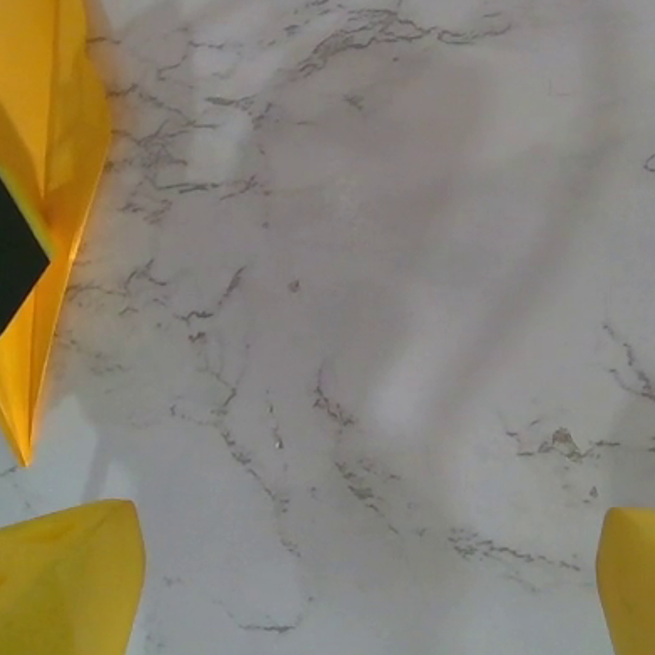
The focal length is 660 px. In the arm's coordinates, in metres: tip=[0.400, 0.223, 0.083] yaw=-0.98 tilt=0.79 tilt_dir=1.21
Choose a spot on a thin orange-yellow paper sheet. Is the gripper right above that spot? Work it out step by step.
Thin orange-yellow paper sheet: pixel (4, 64)
Going straight down, the gripper lands at: (524, 488)
Offset right in the image ~ -0.188 m
Offset up in the image ~ 0.148 m
Image right, in the arm's axes = (cos(yaw), sin(yaw)) = (cos(-0.98), sin(-0.98)) = (0.557, -0.830)
Image up, in the arm's axes = (-sin(yaw), cos(yaw)) = (0.830, 0.557)
Move = offset right * image right + offset up * image up = -0.188 * (0.557, -0.830) + 0.148 * (0.830, 0.557) = (0.018, 0.238) m
Target = tip + move = (0.400, 0.223) + (0.018, 0.238) = (0.418, 0.461) m
Length of the move = sqrt(0.018**2 + 0.238**2) = 0.239 m
Lined up (within 0.02 m)? 0.239 >= 0.02, so no
